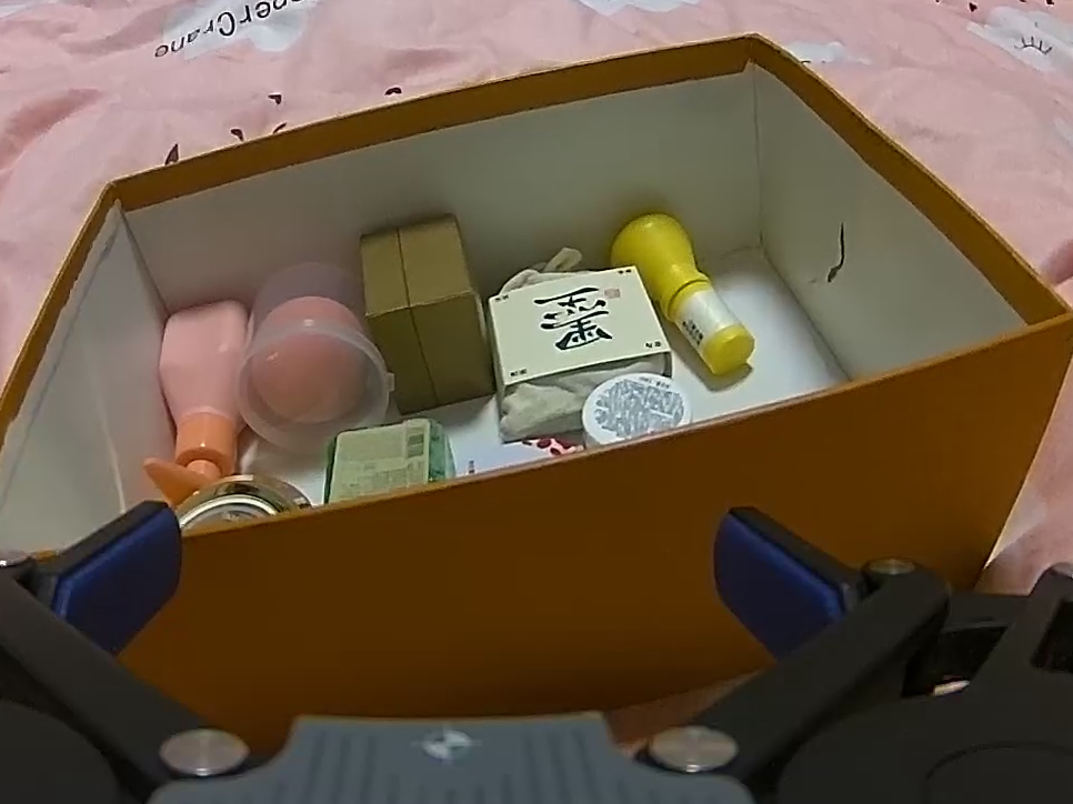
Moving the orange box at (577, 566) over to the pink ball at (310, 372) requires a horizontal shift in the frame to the left.
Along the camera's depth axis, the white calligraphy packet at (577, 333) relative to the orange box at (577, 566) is farther.
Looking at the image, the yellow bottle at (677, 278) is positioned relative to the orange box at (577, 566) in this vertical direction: up.
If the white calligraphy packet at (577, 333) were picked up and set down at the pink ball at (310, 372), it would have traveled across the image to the left.
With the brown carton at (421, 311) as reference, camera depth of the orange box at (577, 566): closer.
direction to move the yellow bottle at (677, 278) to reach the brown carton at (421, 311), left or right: left
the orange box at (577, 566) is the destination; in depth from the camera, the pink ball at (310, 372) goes closer
